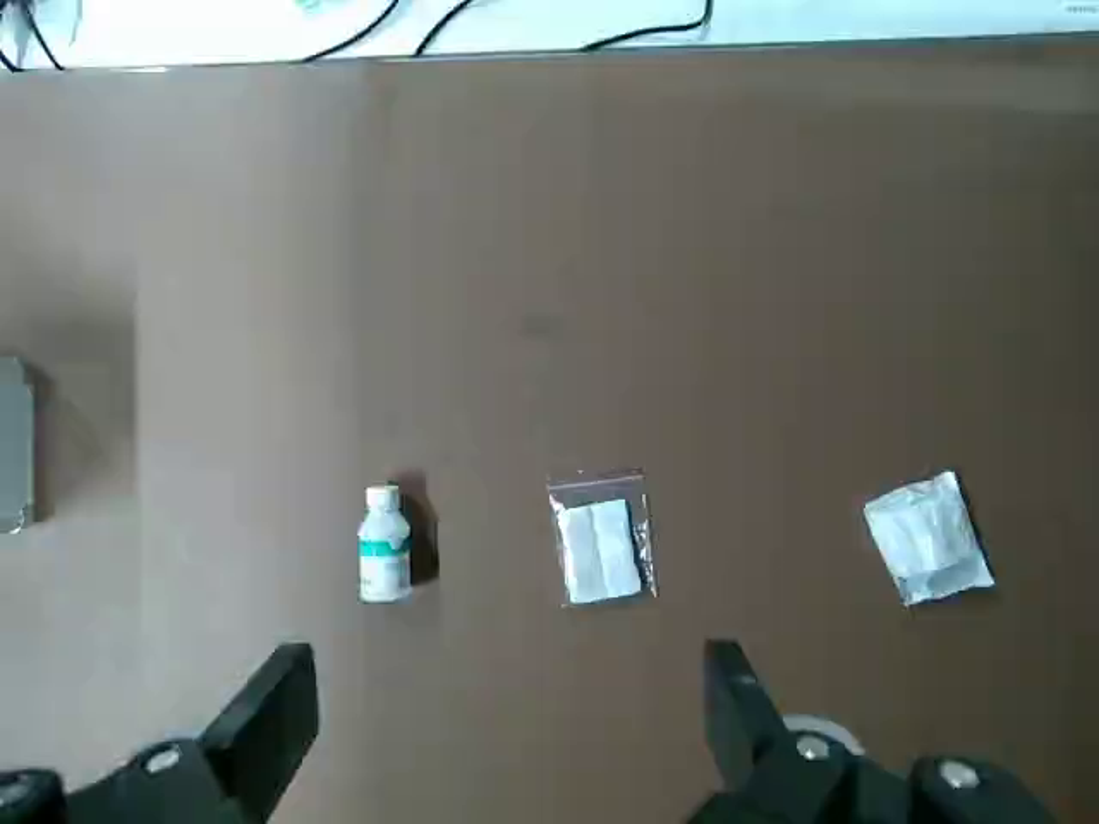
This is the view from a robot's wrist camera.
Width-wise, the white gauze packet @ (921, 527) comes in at 8.7 cm.
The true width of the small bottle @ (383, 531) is 4.2 cm.
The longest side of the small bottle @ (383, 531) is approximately 10.1 cm.
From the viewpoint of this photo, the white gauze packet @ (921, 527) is 61.1 cm away.
